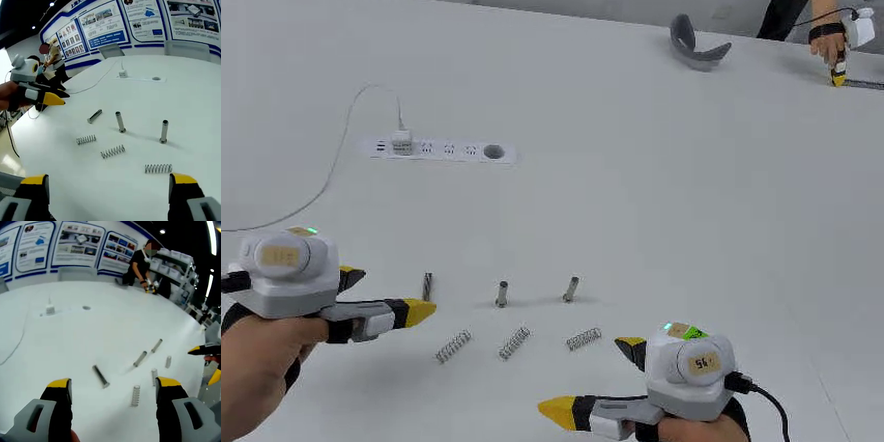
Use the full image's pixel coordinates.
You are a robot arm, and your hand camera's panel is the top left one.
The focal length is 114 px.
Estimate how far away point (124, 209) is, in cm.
14.8
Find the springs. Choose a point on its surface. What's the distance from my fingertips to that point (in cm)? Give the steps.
Where the fingertips would meet: pixel (112, 174), depth ≈ 12.5 cm
Springs: pixel (112, 151), depth ≈ 24.7 cm
Ahead = object depth − fingertip depth = 24.7 − 12.5 = 12.2 cm
Right of the fingertips ≈ 0.4 cm
Down from the fingertips ≈ 0.2 cm
Straight-line distance = √(ahead² + right² + down²) = √(12.2² + 0.4² + 0.2²) = 12.2 cm
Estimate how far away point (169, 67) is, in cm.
54.0
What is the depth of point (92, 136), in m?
0.299
